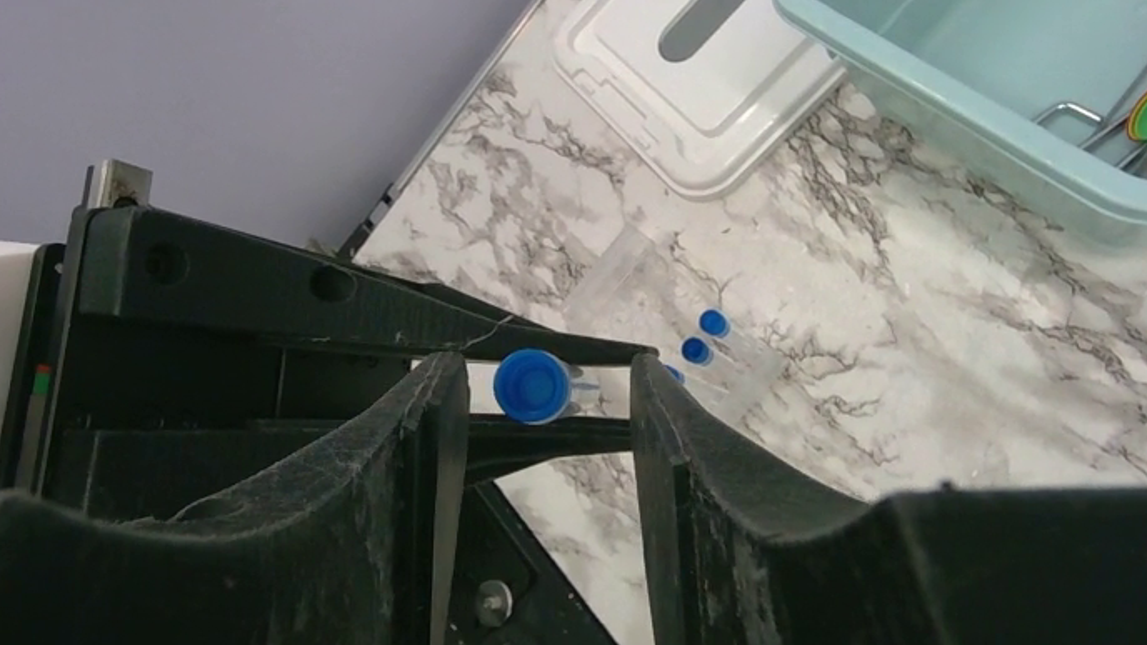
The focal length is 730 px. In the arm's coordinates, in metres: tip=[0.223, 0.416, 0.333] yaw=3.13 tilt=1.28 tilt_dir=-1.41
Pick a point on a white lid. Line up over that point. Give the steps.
White lid: pixel (696, 24)
Going straight down, the gripper lands at: (845, 485)
Gap right in the picture ≈ -0.055 m
Gap up in the picture ≈ 0.319 m
Picture right, in the arm's axes = (cos(yaw), sin(yaw)) = (cos(3.13), sin(3.13)) = (-1.000, 0.012)
Picture up, in the arm's axes = (-sin(yaw), cos(yaw)) = (-0.012, -1.000)
Move = gap right × picture right + gap up × picture up = -0.055 × (-1.000, 0.012) + 0.319 × (-0.012, -1.000) = (0.051, -0.320) m
Target = tip + move = (0.223, 0.416) + (0.051, -0.320) = (0.274, 0.096) m
Distance to move = √(0.051² + (-0.320)²) = 0.324 m
Lined up before the move (within 0.02 m)? 0.324 ≥ 0.02, so no
